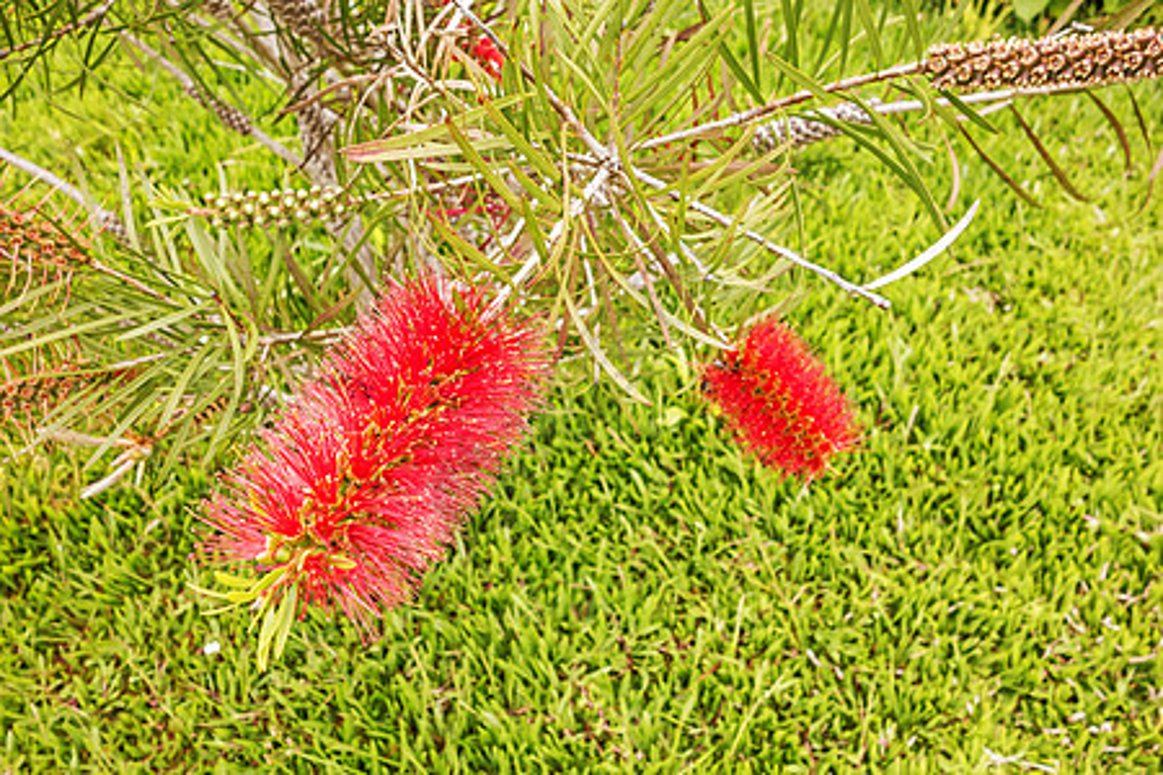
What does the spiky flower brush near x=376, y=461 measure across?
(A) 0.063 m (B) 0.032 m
(A)
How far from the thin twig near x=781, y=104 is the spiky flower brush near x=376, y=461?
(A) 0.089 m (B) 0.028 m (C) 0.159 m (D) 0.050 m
(C)
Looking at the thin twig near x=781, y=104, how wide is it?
0.003 m
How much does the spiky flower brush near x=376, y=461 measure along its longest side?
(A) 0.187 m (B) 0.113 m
(B)
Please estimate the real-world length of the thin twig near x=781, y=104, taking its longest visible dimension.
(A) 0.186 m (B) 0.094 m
(B)
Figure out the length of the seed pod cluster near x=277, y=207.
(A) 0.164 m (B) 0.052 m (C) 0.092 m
(B)
